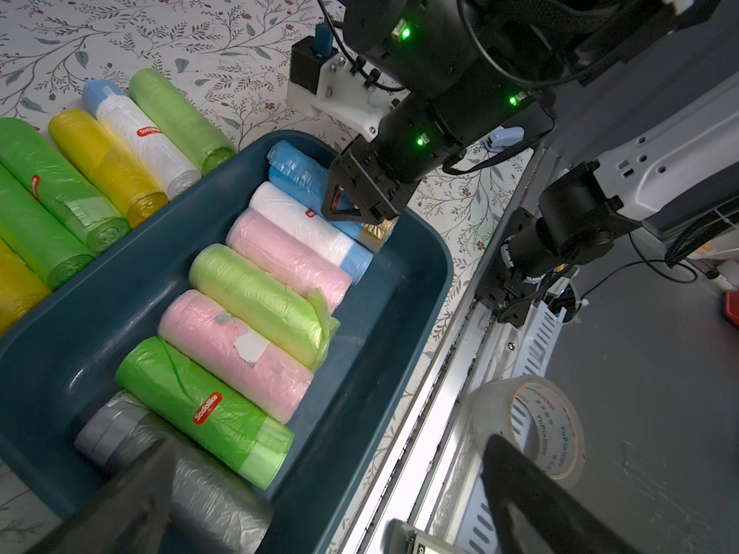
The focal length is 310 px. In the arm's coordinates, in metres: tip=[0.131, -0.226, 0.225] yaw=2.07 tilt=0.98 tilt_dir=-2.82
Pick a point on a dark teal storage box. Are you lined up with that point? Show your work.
Dark teal storage box: pixel (45, 382)
Where the gripper would land if it went straight down: (271, 452)
Offset right in the picture: about -0.171 m
Offset up in the picture: about 0.045 m
Picture right, in the arm's axes = (cos(yaw), sin(yaw)) = (cos(2.07), sin(2.07)) = (-0.479, 0.878)
Picture up, in the arm's axes = (-sin(yaw), cos(yaw)) = (-0.878, -0.479)
Move = offset right * picture right + offset up * picture up = -0.171 * (-0.479, 0.878) + 0.045 * (-0.878, -0.479) = (0.042, -0.172) m
New position = tip + move = (0.131, -0.226) + (0.042, -0.172) = (0.173, -0.398) m
Distance to move = sqrt(0.042^2 + (-0.172)^2) = 0.177 m
Lined up (within 0.02 m)? 0.177 >= 0.02, so no
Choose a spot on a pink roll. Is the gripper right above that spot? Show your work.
Pink roll: pixel (199, 328)
Where the gripper would land if it went straight down: (271, 452)
Offset right in the picture: about -0.065 m
Offset up in the picture: about 0.085 m
Picture right, in the arm's axes = (cos(yaw), sin(yaw)) = (cos(2.07), sin(2.07)) = (-0.479, 0.878)
Picture up, in the arm's axes = (-sin(yaw), cos(yaw)) = (-0.878, -0.479)
Move = offset right * picture right + offset up * picture up = -0.065 * (-0.479, 0.878) + 0.085 * (-0.878, -0.479) = (-0.043, -0.098) m
New position = tip + move = (0.131, -0.226) + (-0.043, -0.098) = (0.088, -0.324) m
Distance to move = sqrt((-0.043)^2 + (-0.098)^2) = 0.107 m
Lined up (within 0.02 m)? 0.107 >= 0.02, so no
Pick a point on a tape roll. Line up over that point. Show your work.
Tape roll: pixel (501, 399)
Where the gripper would land if it went straight down: (271, 452)
Offset right in the picture: about 0.228 m
Offset up in the picture: about 0.043 m
Picture right, in the arm's axes = (cos(yaw), sin(yaw)) = (cos(2.07), sin(2.07)) = (-0.479, 0.878)
Picture up, in the arm's axes = (-sin(yaw), cos(yaw)) = (-0.878, -0.479)
Move = offset right * picture right + offset up * picture up = 0.228 * (-0.479, 0.878) + 0.043 * (-0.878, -0.479) = (-0.147, 0.180) m
New position = tip + move = (0.131, -0.226) + (-0.147, 0.180) = (-0.016, -0.046) m
Distance to move = sqrt((-0.147)^2 + 0.180^2) = 0.232 m
Lined up already (within 0.02 m)? 0.232 >= 0.02, so no
